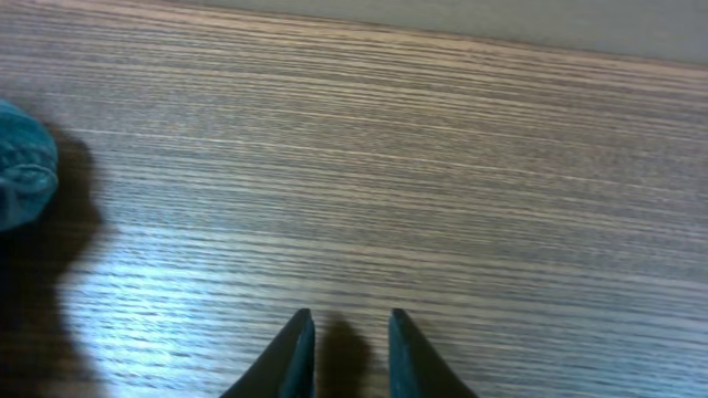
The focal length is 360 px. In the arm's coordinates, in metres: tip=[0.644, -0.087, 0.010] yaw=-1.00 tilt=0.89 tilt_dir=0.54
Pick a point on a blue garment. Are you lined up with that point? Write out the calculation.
Blue garment: at (28, 147)
Spot straight below the gripper: (349, 331)
Gap right in the picture ≈ -0.102 m
Gap up in the picture ≈ 0.051 m
Picture right, in the arm's axes = (cos(yaw), sin(yaw)) = (cos(-1.00), sin(-1.00)) = (0.540, -0.841)
Picture up, in the arm's axes = (-sin(yaw), cos(yaw)) = (0.841, 0.540)
Move = gap right × picture right + gap up × picture up = -0.102 × (0.540, -0.841) + 0.051 × (0.841, 0.540) = (-0.012, 0.113) m
Goal = tip + move = (0.644, -0.087) + (-0.012, 0.113) = (0.632, 0.026) m
Length of the move = √((-0.012)² + 0.113²) = 0.114 m
Lined up (within 0.02 m)? 0.114 ≥ 0.02, so no
